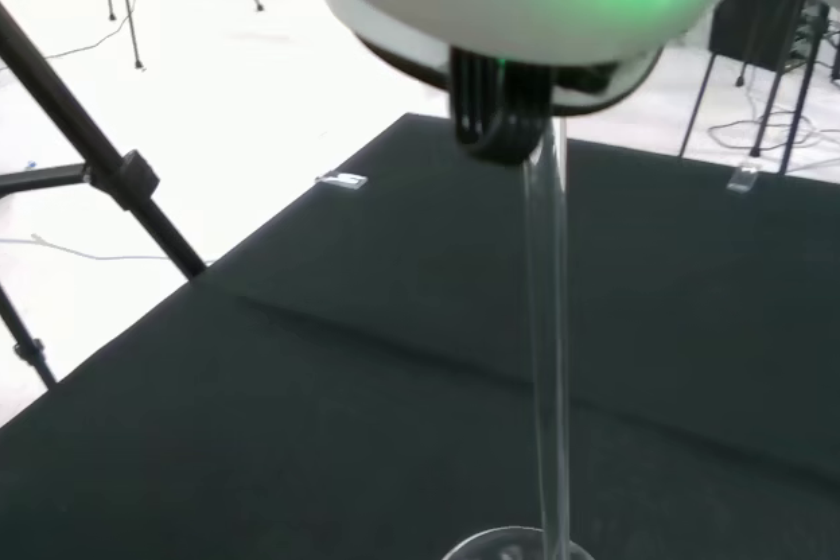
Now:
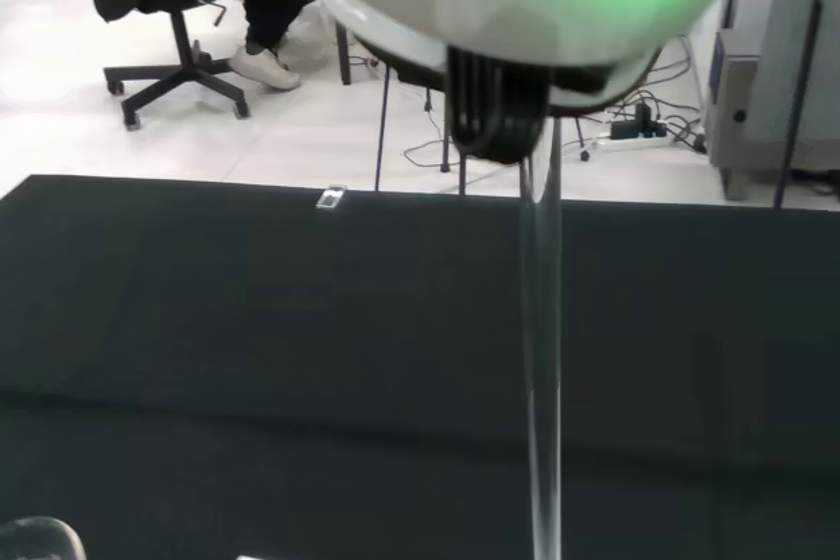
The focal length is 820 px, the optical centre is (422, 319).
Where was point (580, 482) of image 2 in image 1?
out of view
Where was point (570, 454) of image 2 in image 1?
out of view
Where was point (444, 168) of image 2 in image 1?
[754, 153]
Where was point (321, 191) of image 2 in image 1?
[730, 169]
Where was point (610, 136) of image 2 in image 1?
out of view
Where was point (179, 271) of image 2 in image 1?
[577, 240]
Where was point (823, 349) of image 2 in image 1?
out of view
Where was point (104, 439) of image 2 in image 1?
[518, 420]
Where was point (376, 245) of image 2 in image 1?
[813, 244]
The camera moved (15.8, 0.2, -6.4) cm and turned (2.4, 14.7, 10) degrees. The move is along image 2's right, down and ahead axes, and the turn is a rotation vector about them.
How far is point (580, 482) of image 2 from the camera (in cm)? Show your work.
In image 1: out of view, so can't triangulate
Depth ≈ 51.4 cm
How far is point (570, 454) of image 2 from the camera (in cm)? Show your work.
In image 1: out of view, so can't triangulate
Depth ≈ 53.3 cm
